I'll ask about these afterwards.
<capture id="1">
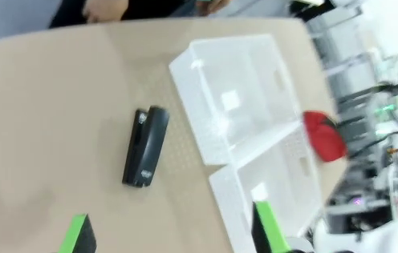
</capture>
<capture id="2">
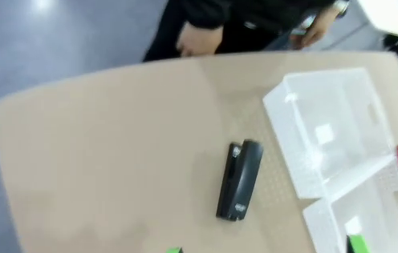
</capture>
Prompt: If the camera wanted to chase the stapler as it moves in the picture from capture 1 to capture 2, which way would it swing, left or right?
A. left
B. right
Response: B. right

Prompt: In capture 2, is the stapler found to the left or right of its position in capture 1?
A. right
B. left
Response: A. right

